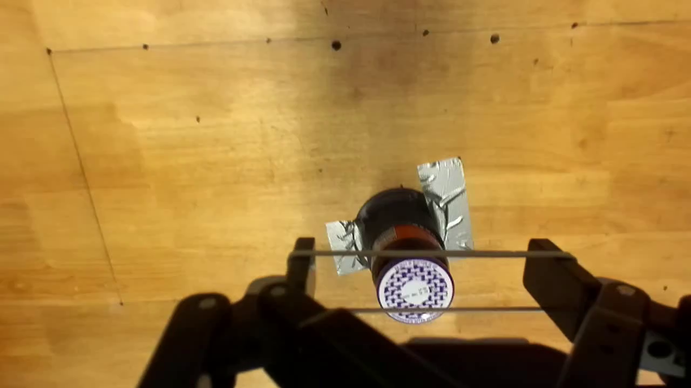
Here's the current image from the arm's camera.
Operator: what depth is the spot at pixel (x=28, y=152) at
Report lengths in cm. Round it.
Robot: About 45 centimeters.
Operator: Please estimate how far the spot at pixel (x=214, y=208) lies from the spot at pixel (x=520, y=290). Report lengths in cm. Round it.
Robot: 38 centimeters or so.
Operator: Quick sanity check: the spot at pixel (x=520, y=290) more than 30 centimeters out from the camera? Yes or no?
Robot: Yes
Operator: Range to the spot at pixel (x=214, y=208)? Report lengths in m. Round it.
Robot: About 0.46 meters from the camera.
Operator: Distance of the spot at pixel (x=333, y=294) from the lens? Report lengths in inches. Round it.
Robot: I'd say 20 inches.
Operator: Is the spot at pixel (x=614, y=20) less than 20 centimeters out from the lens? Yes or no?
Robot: No
